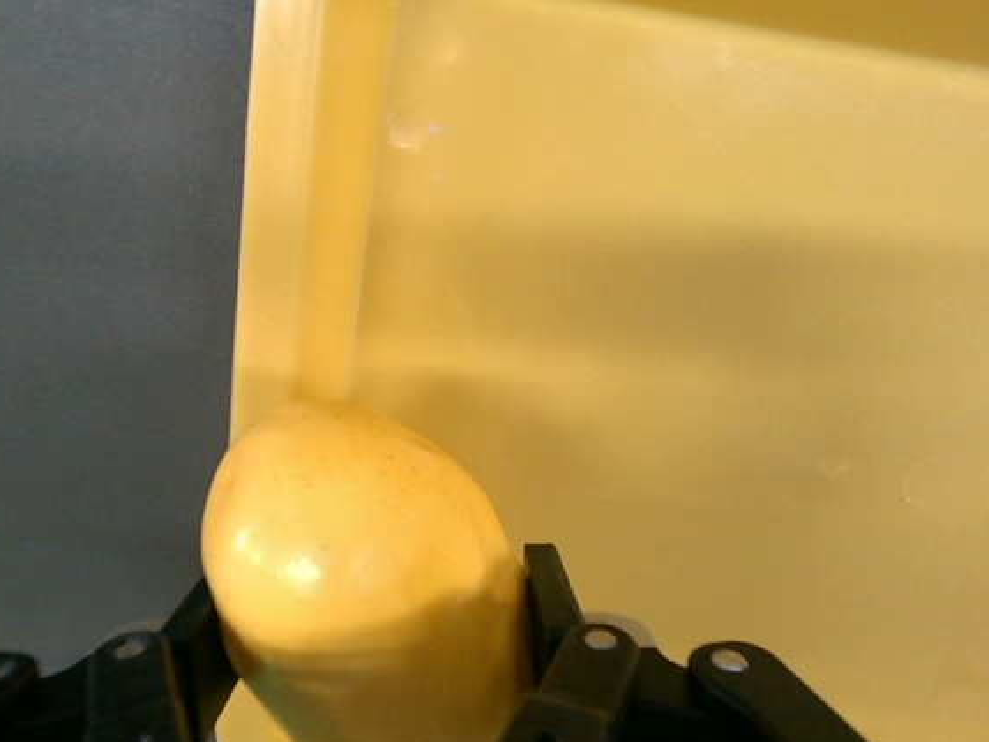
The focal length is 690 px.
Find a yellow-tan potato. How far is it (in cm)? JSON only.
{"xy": [357, 552], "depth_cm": 11.3}
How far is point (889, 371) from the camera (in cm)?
19.0
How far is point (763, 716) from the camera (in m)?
0.093
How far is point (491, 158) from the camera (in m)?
0.169
